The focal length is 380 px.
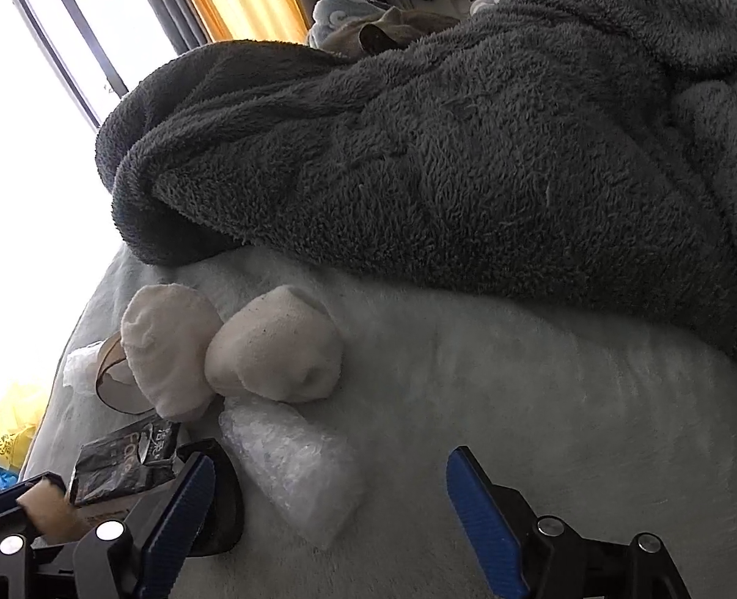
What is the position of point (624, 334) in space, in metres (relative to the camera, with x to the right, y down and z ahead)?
(0.129, 0.012, 0.156)

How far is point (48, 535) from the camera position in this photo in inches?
3.69

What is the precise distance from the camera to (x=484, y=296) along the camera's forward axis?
0.196 meters

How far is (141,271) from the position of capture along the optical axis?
31.6cm

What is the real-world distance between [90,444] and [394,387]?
6.81 inches

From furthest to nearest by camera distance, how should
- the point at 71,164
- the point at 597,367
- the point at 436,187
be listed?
the point at 71,164 → the point at 436,187 → the point at 597,367

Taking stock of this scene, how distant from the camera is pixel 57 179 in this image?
129.2 cm

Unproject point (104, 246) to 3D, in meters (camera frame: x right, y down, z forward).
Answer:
(-1.325, -0.323, 1.558)

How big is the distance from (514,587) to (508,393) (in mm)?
97

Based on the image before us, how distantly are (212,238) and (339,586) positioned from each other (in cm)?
27.4

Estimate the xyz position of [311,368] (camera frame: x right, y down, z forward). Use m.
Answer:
(-0.022, 0.027, 0.143)

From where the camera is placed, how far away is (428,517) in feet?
0.386

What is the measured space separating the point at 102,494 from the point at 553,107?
0.939 ft

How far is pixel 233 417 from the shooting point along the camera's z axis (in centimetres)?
13.6

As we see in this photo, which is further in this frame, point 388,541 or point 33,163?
point 33,163

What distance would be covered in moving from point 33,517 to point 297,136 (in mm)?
250

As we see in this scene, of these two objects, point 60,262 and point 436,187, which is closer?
point 436,187

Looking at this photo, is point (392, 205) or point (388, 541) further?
point (392, 205)

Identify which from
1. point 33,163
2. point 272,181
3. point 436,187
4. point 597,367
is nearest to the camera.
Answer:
point 597,367

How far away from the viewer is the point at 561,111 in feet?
0.494

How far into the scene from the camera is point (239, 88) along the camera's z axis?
280mm

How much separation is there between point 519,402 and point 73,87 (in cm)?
255.2

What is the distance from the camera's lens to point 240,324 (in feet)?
0.473
